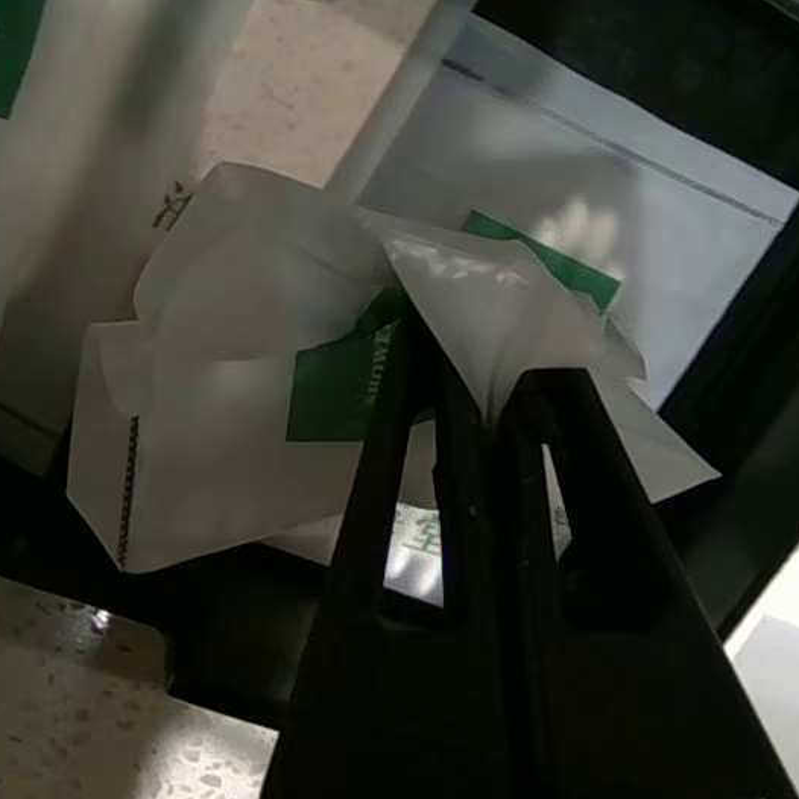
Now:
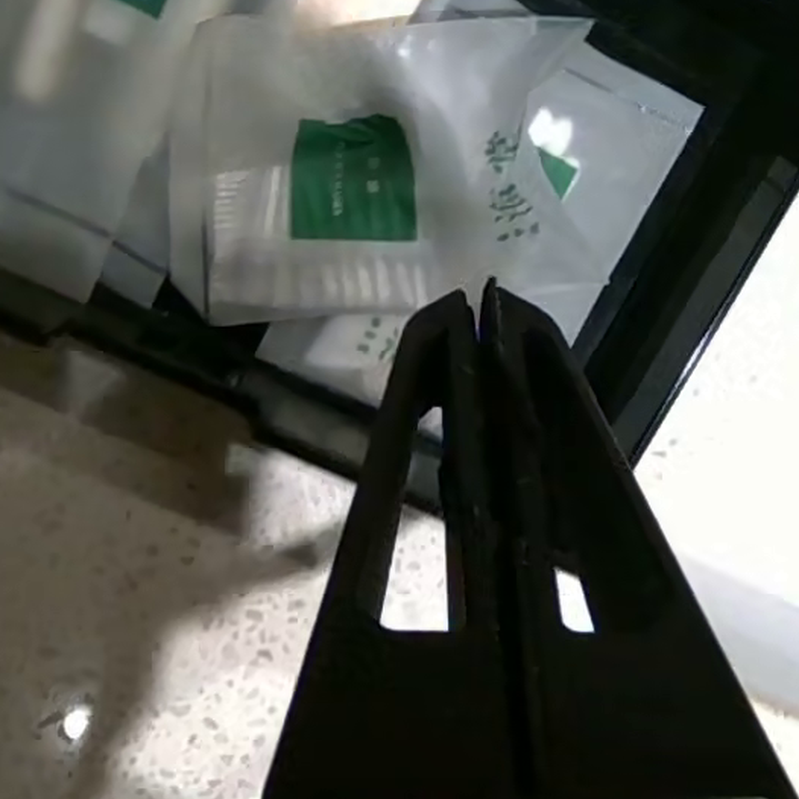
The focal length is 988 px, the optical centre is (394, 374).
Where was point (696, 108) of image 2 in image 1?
[791, 195]
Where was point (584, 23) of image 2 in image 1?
[637, 79]
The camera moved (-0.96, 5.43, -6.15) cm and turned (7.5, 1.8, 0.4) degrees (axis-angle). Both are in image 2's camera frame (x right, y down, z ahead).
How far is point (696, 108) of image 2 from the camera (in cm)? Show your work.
Match in image 1: (791, 195)
Lens distortion: small
Without the rotation = (791, 195) rotated by (-7.5, -1.8, -0.4) degrees = (749, 325)
Parallax in y = 325 - 108 = 217 px
Pixels from centre = 325 - 374 = -49 px
Depth = (focal length × move down - pixels from centre × move ahead) / parallax = (988 × 5.43 - (-49) × (-6.15)) / 217 = (5364.84 - 301.35) / 217 = 5063.49 / 217 = 23.3 cm
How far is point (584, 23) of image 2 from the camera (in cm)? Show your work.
Match in image 1: (637, 79)
Lens distortion: small
Without the rotation = (637, 79) rotated by (-7.5, -1.8, -0.4) degrees = (596, 215)
Parallax in y = 215 - 23 = 192 px
Pixels from centre = 215 - 374 = -159 px
Depth = (focal length × move down - pixels from centre × move ahead) / parallax = (988 × 5.43 - (-159) × (-6.15)) / 192 = (5364.84 - 977.85) / 192 = 4386.99 / 192 = 22.8 cm
